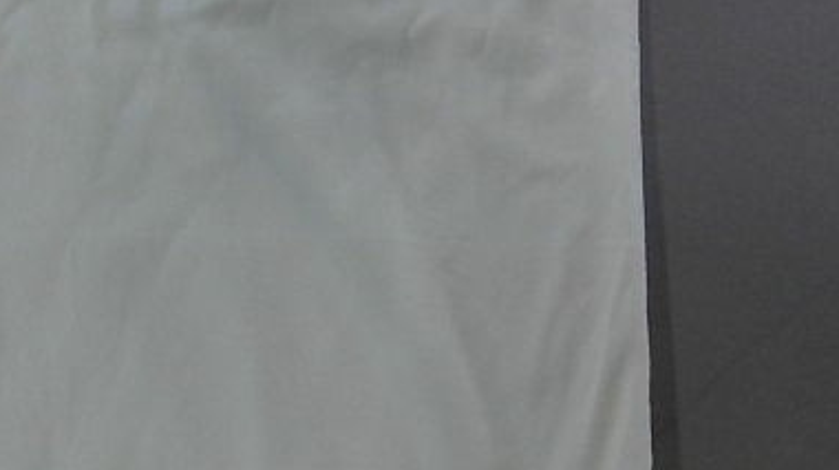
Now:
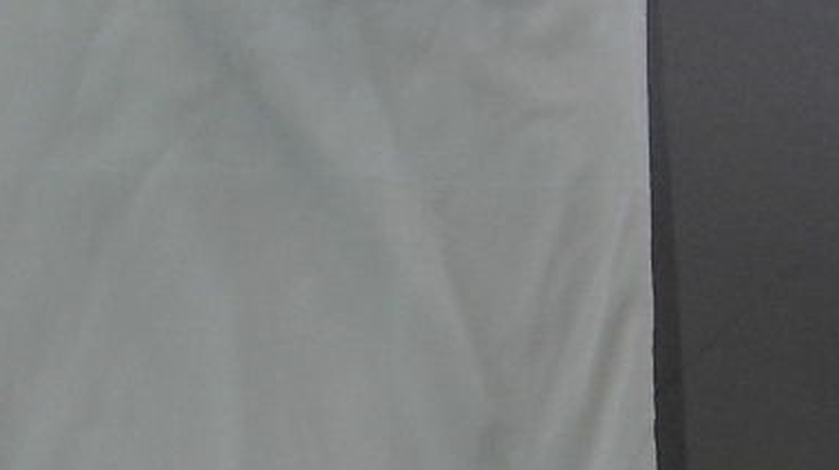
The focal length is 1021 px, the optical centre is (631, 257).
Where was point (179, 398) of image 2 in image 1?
[206, 449]
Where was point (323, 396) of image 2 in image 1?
[340, 445]
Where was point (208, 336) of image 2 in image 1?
[232, 390]
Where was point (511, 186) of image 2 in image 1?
[514, 245]
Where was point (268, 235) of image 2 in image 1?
[287, 294]
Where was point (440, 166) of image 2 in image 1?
[447, 227]
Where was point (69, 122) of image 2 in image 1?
[100, 190]
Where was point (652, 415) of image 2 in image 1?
[649, 461]
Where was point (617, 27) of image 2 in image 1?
[611, 92]
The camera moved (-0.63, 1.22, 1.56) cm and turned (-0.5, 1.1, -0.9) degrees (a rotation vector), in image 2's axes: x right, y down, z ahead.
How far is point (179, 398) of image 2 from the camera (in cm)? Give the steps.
In image 1: (206, 449)
Lens distortion: small
With the camera's turn undone = (206, 449) rotated by (0.5, -1.1, 0.9) degrees = (181, 434)
Shift in y = 434 - 398 = 36 px
Pixels from centre = 434 - 257 = 177 px
Depth = (focal length * move down - pixels from centre * move ahead) / shift = (1021 * 1.22 - 177 * 1.56) / 36 = (1245.62 - 276.12) / 36 = 969.5 / 36 = 26.9 cm
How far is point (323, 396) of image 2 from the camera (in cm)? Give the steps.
In image 1: (340, 445)
Lens distortion: small
With the camera's turn undone = (340, 445) rotated by (0.5, -1.1, 0.9) degrees = (316, 432)
Shift in y = 432 - 396 = 36 px
Pixels from centre = 432 - 257 = 175 px
Depth = (focal length * move down - pixels from centre * move ahead) / shift = (1021 * 1.22 - 175 * 1.56) / 36 = (1245.62 - 273) / 36 = 972.62 / 36 = 27.0 cm
